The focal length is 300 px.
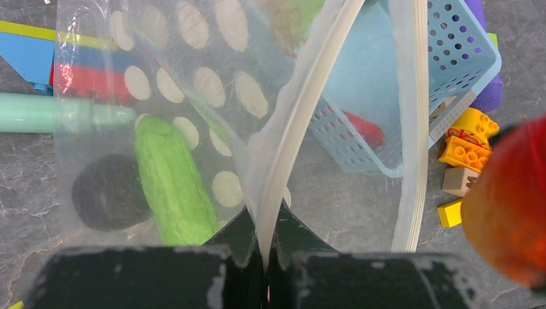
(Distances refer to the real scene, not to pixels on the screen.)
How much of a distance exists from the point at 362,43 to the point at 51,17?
331 millimetres

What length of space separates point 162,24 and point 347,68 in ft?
0.688

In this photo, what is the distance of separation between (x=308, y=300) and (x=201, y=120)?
0.824 ft

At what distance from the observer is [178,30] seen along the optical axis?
284 millimetres

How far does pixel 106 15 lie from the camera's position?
28.9cm

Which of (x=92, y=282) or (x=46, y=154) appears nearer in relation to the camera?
(x=92, y=282)

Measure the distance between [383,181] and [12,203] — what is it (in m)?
0.375

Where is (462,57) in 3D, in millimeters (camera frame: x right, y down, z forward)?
(220, -112, 351)

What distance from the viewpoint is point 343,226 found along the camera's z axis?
0.344 m

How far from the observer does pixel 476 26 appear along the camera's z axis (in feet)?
1.071

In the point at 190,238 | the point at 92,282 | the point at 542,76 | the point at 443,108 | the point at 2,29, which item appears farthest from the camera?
the point at 542,76

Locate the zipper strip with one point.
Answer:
[297, 134]

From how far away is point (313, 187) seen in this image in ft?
1.113

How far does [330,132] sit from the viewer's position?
307mm

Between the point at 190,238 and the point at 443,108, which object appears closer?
the point at 190,238

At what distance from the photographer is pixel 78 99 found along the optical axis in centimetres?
26.3

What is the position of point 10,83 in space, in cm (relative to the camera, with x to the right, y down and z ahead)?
(-23.5, -6.3, 26.6)

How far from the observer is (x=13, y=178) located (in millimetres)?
259
